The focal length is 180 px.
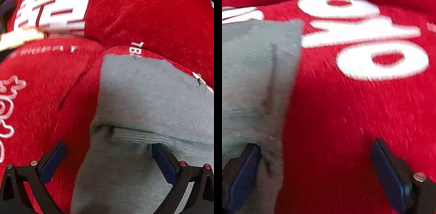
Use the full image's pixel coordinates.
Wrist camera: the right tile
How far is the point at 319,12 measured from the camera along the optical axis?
0.775ft

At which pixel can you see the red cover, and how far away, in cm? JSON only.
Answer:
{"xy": [380, 100], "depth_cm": 15.5}

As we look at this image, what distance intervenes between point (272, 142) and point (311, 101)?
5.4cm

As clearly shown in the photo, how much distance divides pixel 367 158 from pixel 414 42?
0.182 meters

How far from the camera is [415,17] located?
0.280m

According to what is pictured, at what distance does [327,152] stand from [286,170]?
0.103 feet

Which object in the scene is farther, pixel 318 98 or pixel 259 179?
pixel 318 98

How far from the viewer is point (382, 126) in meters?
0.139

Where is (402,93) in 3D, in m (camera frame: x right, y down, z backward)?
(0.070, -0.012, -0.161)

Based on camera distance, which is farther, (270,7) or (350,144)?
(270,7)

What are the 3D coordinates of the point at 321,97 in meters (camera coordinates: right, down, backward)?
(-0.006, -0.008, -0.153)

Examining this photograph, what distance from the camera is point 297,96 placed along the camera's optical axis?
15.2 centimetres

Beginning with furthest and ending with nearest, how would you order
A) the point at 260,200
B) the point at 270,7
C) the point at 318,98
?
the point at 270,7
the point at 318,98
the point at 260,200

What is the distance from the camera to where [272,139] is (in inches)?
4.31

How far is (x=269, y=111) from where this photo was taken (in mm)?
126

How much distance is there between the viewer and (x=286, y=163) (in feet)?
0.390

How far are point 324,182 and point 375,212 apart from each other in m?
0.041

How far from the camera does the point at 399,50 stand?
201 millimetres
